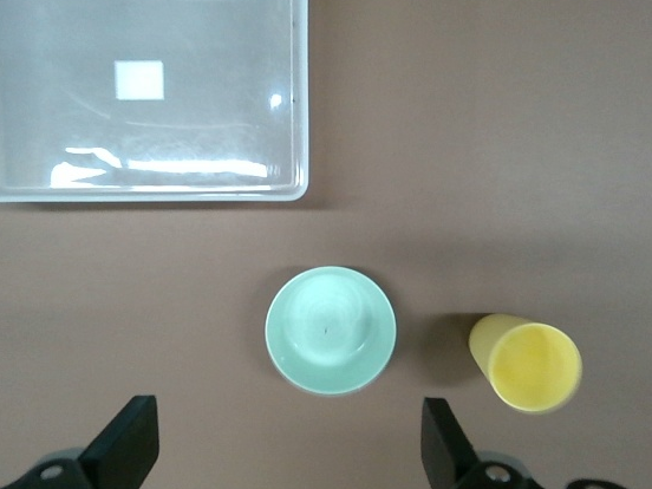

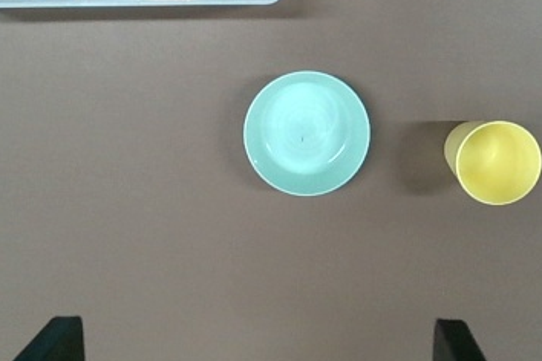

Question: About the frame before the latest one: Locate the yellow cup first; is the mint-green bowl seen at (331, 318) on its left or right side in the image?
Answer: left

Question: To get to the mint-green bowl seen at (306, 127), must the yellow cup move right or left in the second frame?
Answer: left

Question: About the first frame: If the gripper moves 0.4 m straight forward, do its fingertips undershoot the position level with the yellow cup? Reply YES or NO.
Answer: NO.

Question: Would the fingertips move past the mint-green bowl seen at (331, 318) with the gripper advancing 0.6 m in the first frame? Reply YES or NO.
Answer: YES.

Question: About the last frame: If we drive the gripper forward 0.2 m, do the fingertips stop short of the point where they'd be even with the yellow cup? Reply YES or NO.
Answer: YES.

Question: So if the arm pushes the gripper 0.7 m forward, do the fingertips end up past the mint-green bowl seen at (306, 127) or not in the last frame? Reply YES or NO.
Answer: YES.

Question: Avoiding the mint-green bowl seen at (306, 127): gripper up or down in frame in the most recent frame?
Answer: down

